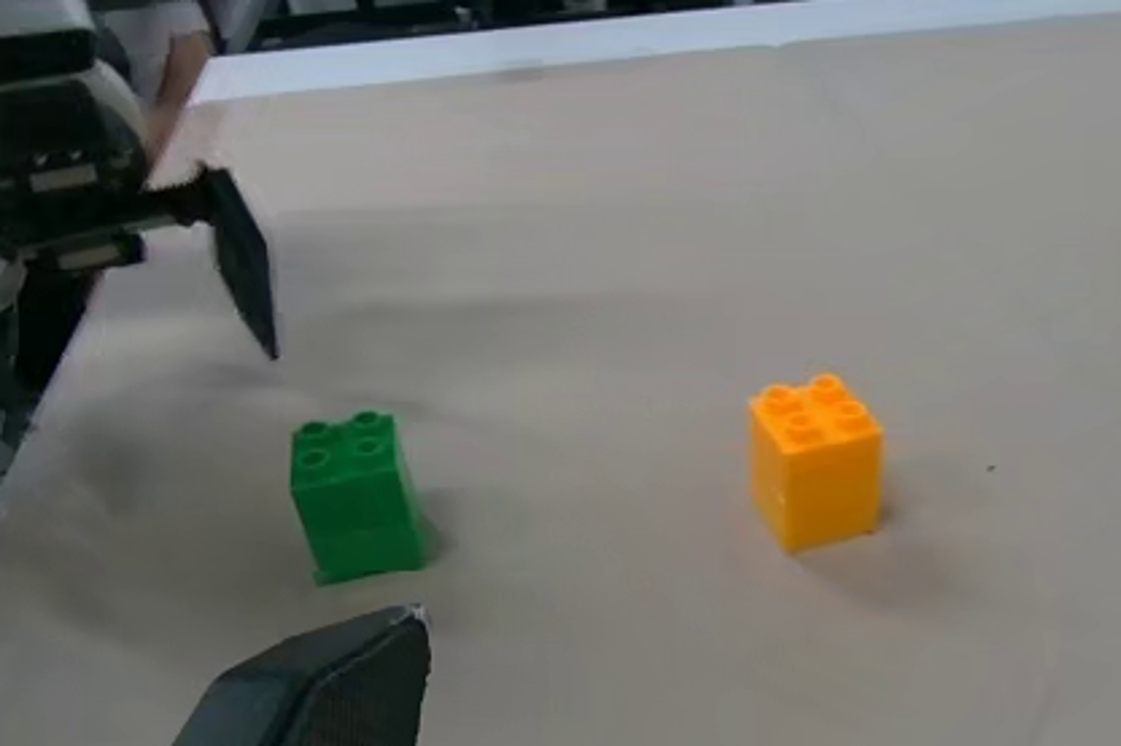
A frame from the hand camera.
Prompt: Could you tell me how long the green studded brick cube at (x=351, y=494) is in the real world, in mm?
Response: That's around 44 mm.

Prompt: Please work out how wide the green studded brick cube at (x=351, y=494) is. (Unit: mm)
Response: I'd estimate 30 mm.

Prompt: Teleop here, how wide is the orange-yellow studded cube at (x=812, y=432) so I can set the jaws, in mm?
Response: My estimate is 35 mm.

